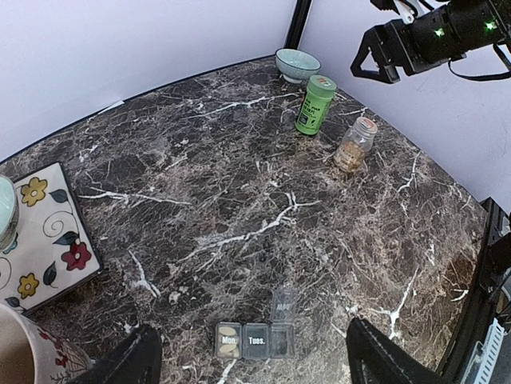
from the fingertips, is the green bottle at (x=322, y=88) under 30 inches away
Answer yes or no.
yes

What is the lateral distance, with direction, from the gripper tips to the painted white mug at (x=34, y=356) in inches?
left by 5.6 inches

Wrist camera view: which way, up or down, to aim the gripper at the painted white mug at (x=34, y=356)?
down

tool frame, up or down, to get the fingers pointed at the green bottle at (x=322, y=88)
up

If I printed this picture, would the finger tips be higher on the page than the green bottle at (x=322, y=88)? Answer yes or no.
no

